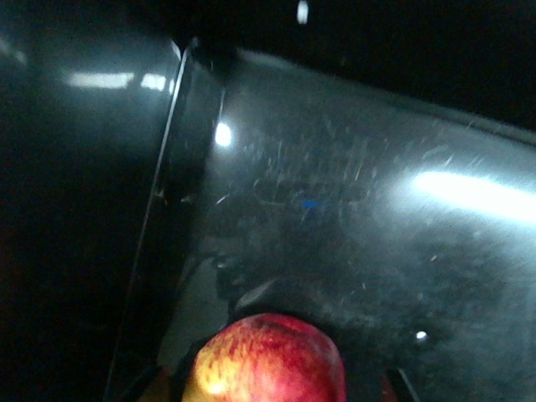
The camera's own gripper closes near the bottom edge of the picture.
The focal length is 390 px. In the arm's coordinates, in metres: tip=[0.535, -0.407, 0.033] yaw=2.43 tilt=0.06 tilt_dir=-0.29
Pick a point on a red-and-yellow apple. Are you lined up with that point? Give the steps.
Red-and-yellow apple: pixel (264, 401)
Spot straight below the gripper: (273, 392)
Gap right in the picture: about 0.002 m
Gap up in the picture: about 0.016 m, ignoring height (the point only appears below the landing spot because of the viewpoint)
Picture right, in the arm's axes = (cos(yaw), sin(yaw)) = (cos(2.43), sin(2.43)) = (-0.757, 0.653)
Picture up, in the arm's axes = (-sin(yaw), cos(yaw)) = (-0.653, -0.757)
Move = gap right * picture right + gap up * picture up = 0.002 * (-0.757, 0.653) + 0.016 * (-0.653, -0.757) = (-0.012, -0.011) m
Goal = tip + move = (0.535, -0.407) + (-0.012, -0.011) = (0.523, -0.418) m
Distance to move = sqrt((-0.012)^2 + (-0.011)^2) = 0.016 m
Lined up (within 0.02 m)? 0.016 < 0.02, so yes
